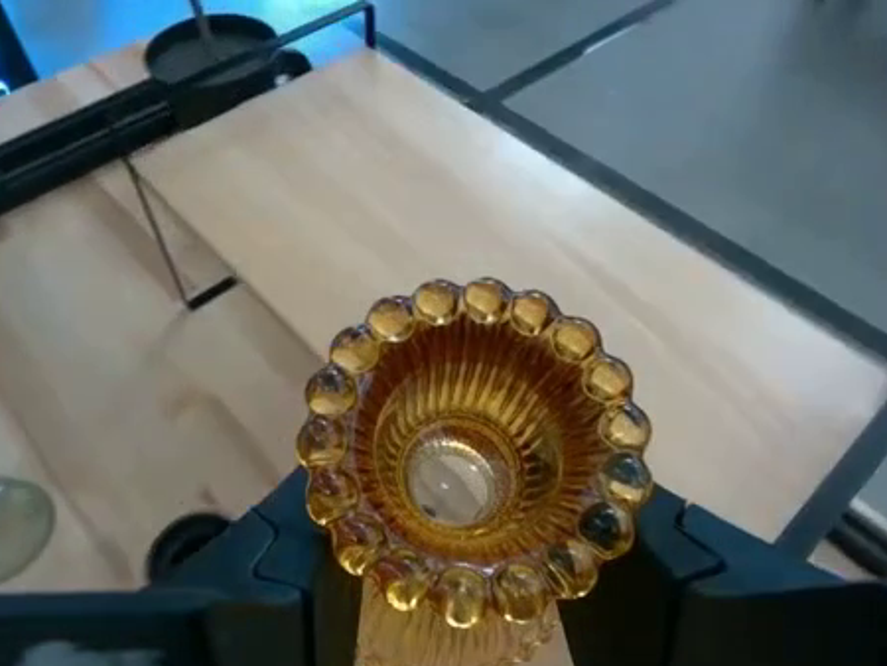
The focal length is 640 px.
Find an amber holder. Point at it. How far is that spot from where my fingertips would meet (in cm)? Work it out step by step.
Where the fingertips would meet: pixel (463, 465), depth ≈ 10.9 cm
Amber holder: pixel (472, 444), depth ≈ 9.4 cm
Forward = object depth - fingertip depth = 9.4 - 10.9 = -1.5 cm
Right of the fingertips ≈ 0.0 cm
Down from the fingertips ≈ -0.6 cm
Total distance = sqrt(forward^2 + right^2 + down^2) = sqrt((-1.5)^2 + 0.0^2 + (-0.6)^2) = 1.6 cm
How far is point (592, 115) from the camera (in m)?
2.06
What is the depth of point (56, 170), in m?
0.60
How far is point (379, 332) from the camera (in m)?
0.08
